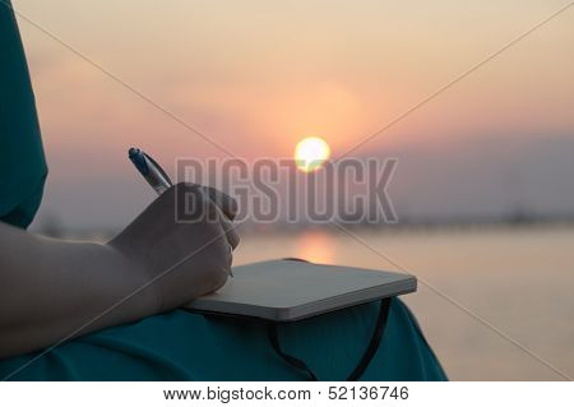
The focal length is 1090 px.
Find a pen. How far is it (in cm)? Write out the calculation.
Pixel: (153, 174)
Endpoints: (130, 148), (232, 276)
Apparent size = √((232 − 130)² + (276 − 148)²) = 164 px
Physical size ≈ 14.3 cm
Distance from the camera = focal length × physical size ÷ apparent size = 1090 × 14.3 ÷ 164 = 95.0 cm
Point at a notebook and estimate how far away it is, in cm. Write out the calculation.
Pixel: (300, 288)
Endpoints: (185, 306), (415, 281)
Apparent size = √((415 − 185)² + (306 − 281)²) = 231 px
Physical size ≈ 18.8 cm
Distance from the camera = focal length × physical size ÷ apparent size = 1090 × 18.8 ÷ 231 = 88.7 cm
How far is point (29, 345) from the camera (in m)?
0.760
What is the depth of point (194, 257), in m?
0.848
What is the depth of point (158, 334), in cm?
80.5
